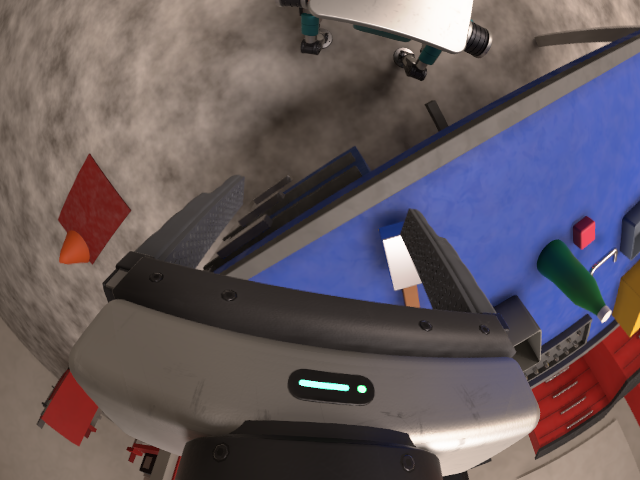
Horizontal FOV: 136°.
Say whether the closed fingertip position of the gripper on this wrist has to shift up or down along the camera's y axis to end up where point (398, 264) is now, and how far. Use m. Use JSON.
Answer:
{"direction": "down", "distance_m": 0.064}

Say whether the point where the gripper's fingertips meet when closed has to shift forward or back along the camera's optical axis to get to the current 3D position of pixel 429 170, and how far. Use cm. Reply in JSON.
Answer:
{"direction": "forward", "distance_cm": 14.9}

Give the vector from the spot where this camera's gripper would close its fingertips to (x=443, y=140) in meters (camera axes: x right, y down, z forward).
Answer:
(0.173, -0.116, 0.136)

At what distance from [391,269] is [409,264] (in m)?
0.03

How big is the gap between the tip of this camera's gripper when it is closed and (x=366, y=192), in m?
0.19

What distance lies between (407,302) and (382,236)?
15.9 cm

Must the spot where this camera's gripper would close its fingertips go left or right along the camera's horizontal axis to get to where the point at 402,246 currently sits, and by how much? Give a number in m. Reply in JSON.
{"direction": "right", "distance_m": 0.116}

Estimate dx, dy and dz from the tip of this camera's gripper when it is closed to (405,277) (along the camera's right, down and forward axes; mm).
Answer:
(131, 86, 203)

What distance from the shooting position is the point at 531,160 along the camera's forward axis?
1.176 ft

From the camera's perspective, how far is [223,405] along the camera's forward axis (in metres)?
0.04

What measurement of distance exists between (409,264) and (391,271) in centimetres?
3.0

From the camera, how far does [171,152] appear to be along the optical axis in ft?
4.05

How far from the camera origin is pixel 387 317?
0.249ft

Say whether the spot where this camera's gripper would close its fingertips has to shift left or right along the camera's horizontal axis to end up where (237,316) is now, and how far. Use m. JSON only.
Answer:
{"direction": "left", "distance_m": 0.026}

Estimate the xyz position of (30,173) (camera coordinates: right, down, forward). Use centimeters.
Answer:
(-240.4, -55.2, 125.9)

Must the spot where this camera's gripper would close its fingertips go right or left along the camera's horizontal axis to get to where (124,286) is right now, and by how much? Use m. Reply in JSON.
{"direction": "left", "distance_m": 0.061}

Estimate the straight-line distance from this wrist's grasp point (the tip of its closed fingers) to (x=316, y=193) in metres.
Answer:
0.44

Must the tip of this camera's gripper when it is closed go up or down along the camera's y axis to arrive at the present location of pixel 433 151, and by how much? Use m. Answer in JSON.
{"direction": "up", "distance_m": 0.097}

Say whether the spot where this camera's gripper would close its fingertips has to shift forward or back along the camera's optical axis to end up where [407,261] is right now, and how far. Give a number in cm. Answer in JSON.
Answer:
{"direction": "forward", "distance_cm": 18.9}

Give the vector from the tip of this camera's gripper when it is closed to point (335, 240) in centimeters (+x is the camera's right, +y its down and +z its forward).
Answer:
(2.2, 2.8, 24.4)
